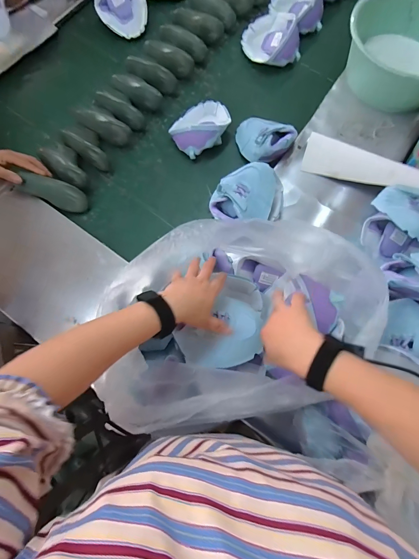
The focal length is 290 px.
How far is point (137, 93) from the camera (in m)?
0.76
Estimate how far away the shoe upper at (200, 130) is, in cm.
74.0
